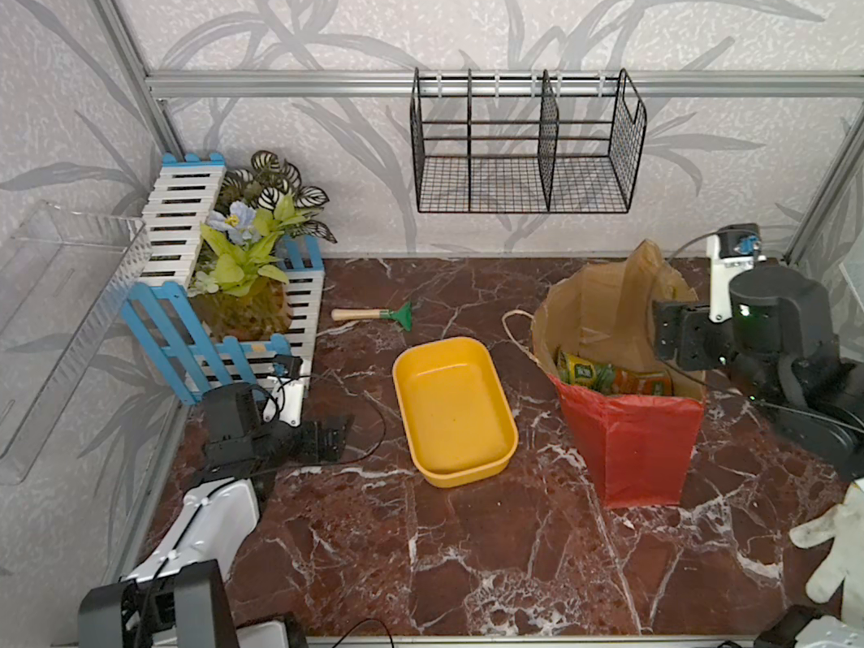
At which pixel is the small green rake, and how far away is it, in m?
(405, 316), 1.161 m
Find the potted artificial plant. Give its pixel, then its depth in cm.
(245, 290), 92.3 cm
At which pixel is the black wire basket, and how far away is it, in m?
(479, 142), 1.076 m
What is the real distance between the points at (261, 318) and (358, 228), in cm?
27.7
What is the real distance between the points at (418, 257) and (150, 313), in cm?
54.0
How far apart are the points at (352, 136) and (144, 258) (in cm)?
41.9
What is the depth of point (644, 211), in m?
1.201
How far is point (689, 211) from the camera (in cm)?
120.8
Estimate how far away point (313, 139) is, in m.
1.064
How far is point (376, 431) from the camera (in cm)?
98.8
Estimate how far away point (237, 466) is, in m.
0.662
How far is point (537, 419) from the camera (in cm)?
100.2
